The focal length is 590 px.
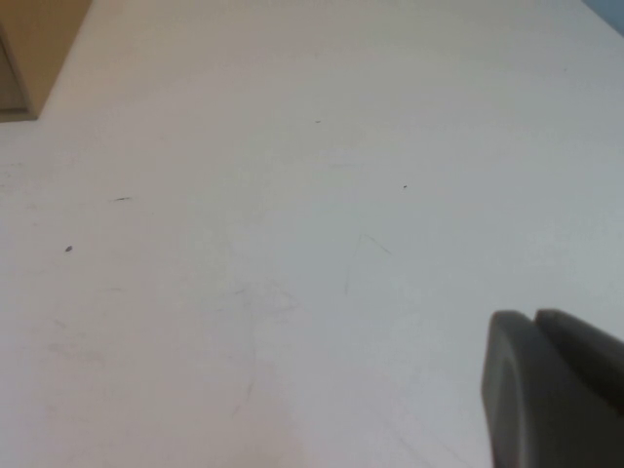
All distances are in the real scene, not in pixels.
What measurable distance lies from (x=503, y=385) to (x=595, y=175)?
291mm

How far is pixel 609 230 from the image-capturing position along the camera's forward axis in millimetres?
316

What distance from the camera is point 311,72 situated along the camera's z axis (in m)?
0.46

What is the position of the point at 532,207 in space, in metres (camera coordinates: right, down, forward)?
(0.128, -0.019, 0.333)

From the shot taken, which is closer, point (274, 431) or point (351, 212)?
point (274, 431)

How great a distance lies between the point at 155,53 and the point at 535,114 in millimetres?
303

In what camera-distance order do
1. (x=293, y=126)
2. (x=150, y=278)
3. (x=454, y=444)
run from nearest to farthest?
(x=454, y=444)
(x=150, y=278)
(x=293, y=126)

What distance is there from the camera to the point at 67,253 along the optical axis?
0.32m

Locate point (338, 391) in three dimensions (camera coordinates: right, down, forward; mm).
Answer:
(15, 64, 251)

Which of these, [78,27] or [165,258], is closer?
[165,258]

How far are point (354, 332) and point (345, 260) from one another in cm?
4.8

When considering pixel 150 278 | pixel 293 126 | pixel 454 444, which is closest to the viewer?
pixel 454 444

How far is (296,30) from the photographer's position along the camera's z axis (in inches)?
20.24

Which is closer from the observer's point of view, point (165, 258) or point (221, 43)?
point (165, 258)

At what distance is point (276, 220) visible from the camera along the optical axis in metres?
0.33

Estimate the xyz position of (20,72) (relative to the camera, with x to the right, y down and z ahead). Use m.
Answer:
(-0.185, -0.110, 0.389)

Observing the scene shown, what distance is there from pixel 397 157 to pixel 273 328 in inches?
6.01

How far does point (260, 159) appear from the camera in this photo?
14.87 inches

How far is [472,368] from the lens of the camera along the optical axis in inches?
10.13

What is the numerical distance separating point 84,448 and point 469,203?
0.765 ft

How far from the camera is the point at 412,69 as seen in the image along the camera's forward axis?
455mm

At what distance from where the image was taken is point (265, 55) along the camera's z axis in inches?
18.97

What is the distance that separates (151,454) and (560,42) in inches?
17.17
